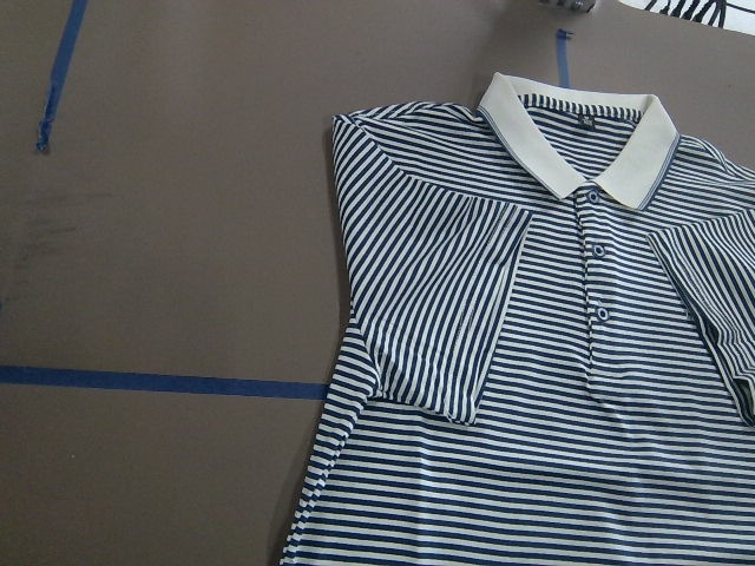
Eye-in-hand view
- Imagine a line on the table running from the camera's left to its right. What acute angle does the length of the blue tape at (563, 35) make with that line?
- 81 degrees
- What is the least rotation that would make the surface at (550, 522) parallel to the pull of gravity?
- 88 degrees
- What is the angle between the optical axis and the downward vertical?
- 25 degrees
